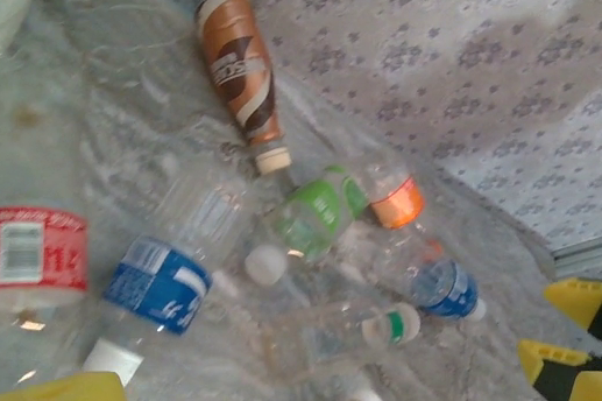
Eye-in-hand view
Suppose the brown NESCAFE bottle at pixel [236, 56] were carried across to the other side of the gripper. Would the gripper then be to the left of it, as the camera sees it?
Options: yes | no

yes

If the gripper slid straight sideways into the blue-labelled bottle at pixel [162, 279], which side of the blue-labelled bottle at pixel [162, 279], as the camera sees it, would not take the hit, right or left?
Options: left | right

left

Working up from the photo's lower edge, would the brown NESCAFE bottle at pixel [236, 56] be met sooner than the blue-labelled bottle at pixel [162, 279]?
Options: no | yes

no

If this photo were placed immediately to the left of another photo, would the blue-labelled bottle at pixel [162, 279] be closer to the join than to this photo's outer edge?
Options: no | yes

no

